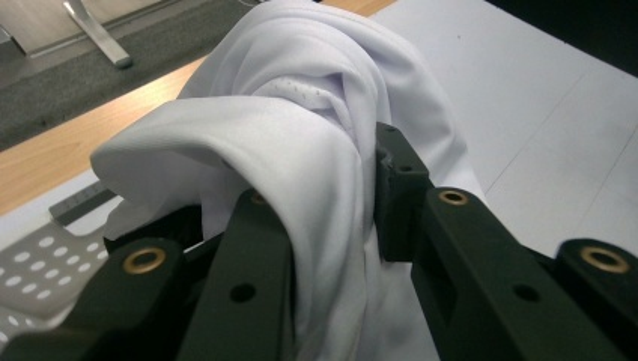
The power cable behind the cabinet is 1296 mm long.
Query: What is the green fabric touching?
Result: The fabric is white, not green.
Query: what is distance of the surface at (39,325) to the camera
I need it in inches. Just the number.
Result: 10
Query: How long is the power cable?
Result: The power cable is 1296 mm long.
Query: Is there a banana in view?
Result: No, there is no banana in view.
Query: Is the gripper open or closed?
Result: The gripper is partly closed, with fabric held between its jaws.
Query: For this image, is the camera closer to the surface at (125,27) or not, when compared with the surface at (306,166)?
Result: No.
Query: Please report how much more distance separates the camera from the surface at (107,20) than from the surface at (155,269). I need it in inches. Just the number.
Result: 58
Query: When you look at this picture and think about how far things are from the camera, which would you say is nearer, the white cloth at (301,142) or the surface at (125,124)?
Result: white cloth at (301,142)
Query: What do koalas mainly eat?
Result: Eucalyptus leaves.
